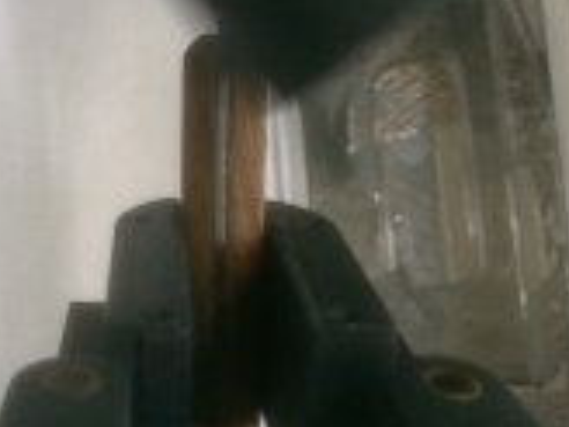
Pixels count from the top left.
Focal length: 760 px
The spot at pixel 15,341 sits 142 mm from the camera.
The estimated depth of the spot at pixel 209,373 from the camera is 87 mm.
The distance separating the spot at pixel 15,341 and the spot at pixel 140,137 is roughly 71 mm.
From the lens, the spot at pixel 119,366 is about 71 mm away.
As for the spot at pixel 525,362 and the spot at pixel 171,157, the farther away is the spot at pixel 525,362.
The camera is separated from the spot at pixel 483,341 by 267 mm.
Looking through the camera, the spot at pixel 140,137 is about 195 mm away.
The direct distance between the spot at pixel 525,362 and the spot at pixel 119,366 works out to 215 mm.
